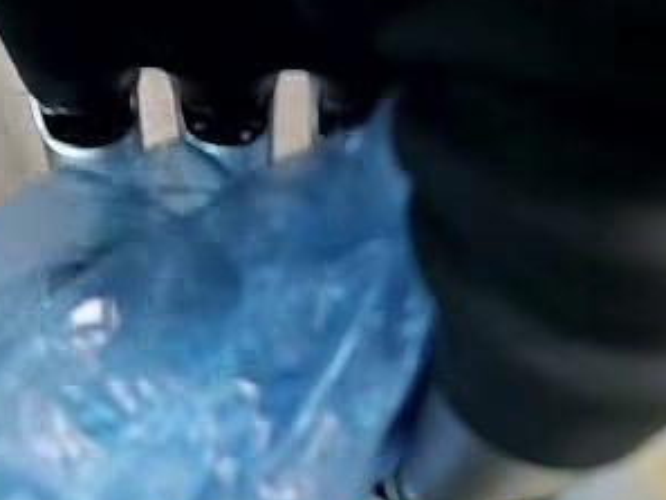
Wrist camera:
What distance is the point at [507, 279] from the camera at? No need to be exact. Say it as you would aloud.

Seven centimetres.

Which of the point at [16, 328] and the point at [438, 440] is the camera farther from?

The point at [438, 440].

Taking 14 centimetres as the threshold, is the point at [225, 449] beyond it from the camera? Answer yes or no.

No.

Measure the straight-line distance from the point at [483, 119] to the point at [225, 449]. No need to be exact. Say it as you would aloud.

Four centimetres.

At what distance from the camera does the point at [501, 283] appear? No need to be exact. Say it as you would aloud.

Seven centimetres.

